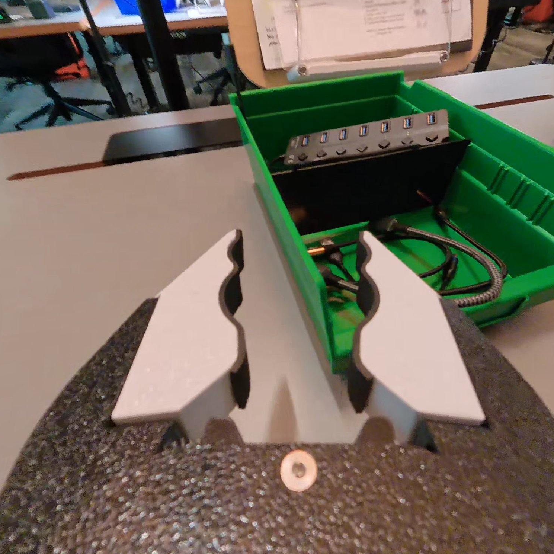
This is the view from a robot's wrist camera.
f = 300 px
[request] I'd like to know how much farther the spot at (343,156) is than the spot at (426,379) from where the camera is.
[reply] 21.6 centimetres more distance.
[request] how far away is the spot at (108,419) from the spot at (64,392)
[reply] roughly 1.3 centimetres
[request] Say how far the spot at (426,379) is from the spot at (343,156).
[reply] About 26.1 centimetres, straight-line.
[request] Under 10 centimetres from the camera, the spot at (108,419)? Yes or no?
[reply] yes
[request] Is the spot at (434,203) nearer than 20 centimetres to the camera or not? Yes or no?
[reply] no
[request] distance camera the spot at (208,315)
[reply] 8.9 centimetres, roughly.
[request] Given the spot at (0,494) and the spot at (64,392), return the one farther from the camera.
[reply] It's the spot at (0,494).
